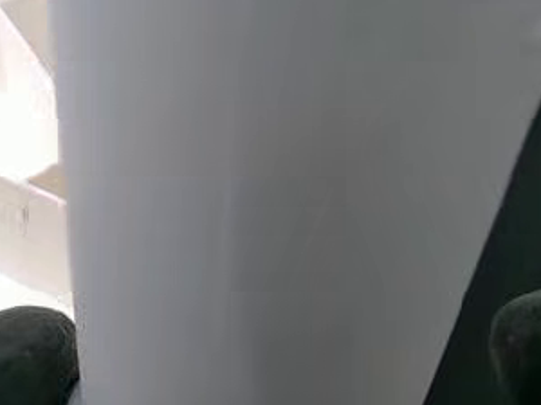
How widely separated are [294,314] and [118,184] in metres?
0.016

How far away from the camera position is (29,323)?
8.2cm

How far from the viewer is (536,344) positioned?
0.088 m

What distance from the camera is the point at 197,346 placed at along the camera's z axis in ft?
0.176

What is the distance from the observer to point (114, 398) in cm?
6.2

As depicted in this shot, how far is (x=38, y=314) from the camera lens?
0.086 m

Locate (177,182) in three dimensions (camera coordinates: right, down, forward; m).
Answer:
(-0.007, -0.001, 0.051)

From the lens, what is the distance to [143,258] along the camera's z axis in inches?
2.09

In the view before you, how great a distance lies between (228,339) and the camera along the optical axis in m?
0.053

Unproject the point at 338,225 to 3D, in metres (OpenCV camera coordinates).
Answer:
(0.004, 0.002, 0.050)

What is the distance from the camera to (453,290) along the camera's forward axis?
58 mm

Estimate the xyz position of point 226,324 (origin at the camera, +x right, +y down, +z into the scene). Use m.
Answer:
(-0.003, 0.009, 0.052)

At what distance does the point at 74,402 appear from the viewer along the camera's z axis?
76 millimetres

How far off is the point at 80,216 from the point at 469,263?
31 millimetres
